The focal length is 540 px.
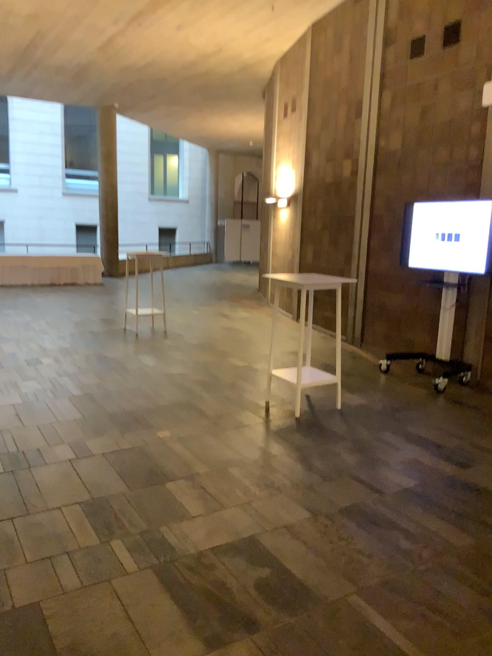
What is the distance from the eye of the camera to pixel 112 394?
193 inches

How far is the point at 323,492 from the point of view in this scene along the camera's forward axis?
326 centimetres

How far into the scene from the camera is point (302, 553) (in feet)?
8.67

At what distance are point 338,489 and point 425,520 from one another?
539 mm

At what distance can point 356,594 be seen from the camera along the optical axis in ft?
7.77

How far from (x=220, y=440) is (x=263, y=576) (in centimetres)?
158

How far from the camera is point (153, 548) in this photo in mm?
2643

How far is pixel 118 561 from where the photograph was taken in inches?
99.9

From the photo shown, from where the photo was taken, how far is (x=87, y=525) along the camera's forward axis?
2818mm

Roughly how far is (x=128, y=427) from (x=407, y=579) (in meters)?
2.38

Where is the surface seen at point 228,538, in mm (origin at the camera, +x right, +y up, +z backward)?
(-86, -1105, -2748)

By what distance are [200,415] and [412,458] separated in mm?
1715

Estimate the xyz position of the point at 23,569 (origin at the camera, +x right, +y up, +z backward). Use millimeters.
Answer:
(-1014, -1133, -2469)

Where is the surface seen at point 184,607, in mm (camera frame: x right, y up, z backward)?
(-252, -1192, -2248)

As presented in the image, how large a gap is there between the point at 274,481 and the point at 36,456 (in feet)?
5.24

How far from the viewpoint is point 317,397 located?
4816 mm

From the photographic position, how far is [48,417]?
4285 millimetres
